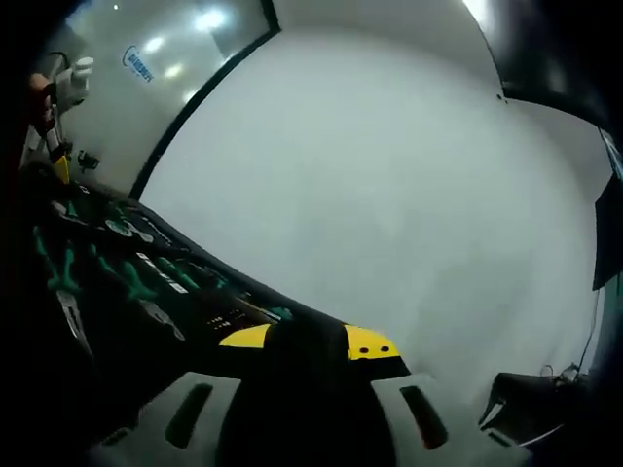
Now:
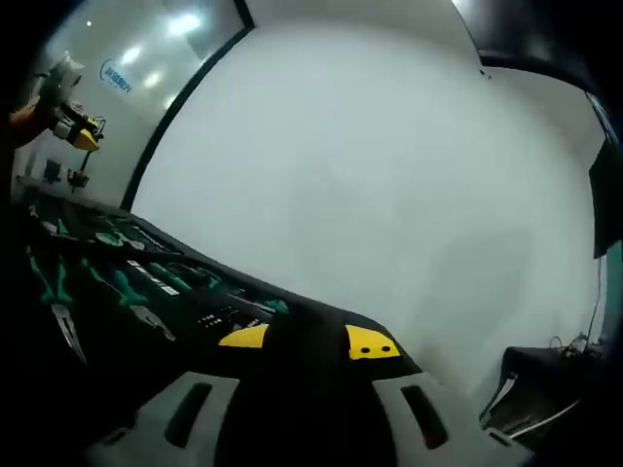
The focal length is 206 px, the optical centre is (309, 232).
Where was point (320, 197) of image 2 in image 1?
[331, 208]
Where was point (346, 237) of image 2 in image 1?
[352, 251]
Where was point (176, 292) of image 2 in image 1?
[185, 290]
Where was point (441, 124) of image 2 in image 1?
[455, 146]
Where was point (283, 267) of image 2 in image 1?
[288, 274]
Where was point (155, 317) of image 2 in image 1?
[163, 314]
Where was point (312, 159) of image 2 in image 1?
[327, 170]
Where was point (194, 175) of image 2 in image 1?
[207, 173]
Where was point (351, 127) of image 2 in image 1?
[368, 142]
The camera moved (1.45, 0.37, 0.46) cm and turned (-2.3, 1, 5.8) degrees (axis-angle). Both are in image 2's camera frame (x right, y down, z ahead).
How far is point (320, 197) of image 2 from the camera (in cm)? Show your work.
Match in image 1: (331, 208)
Lens distortion: small
Without the rotation = (331, 208) rotated by (2.3, -1, -5.8) degrees = (325, 198)
Disparity in x = 325 - 320 = 5 px, too small to triangulate
Estimated depth ≈ 65.2 cm
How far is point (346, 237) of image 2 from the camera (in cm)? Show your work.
Match in image 1: (352, 251)
Lens distortion: small
Without the rotation = (352, 251) rotated by (2.3, -1, -5.8) degrees = (349, 238)
Disparity in x = 349 - 346 = 3 px, too small to triangulate
Estimated depth ≈ 62.4 cm
